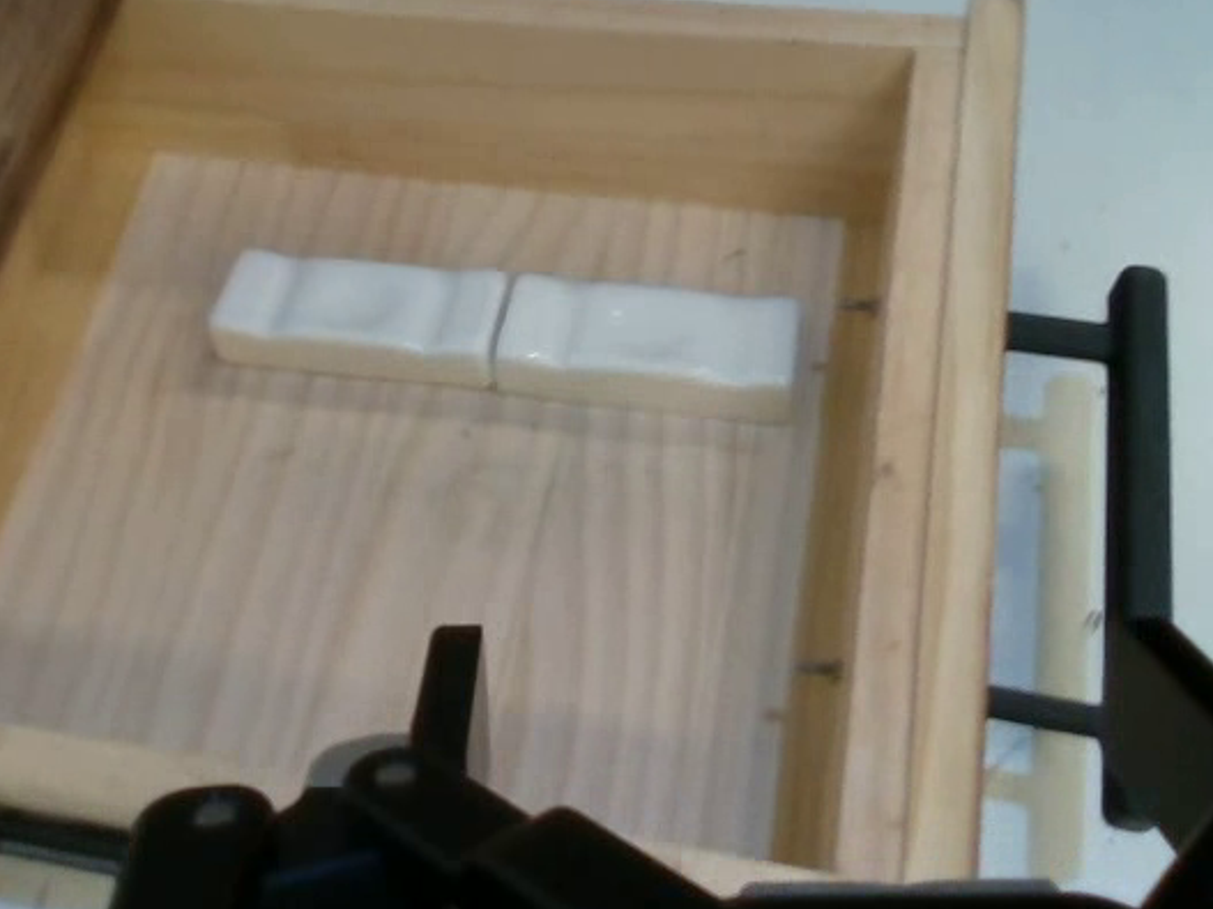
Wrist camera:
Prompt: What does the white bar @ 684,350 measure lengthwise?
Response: 10.3 centimeters

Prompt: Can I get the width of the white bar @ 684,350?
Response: 4.3 centimeters

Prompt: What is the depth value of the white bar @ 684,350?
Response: 48.0 centimeters

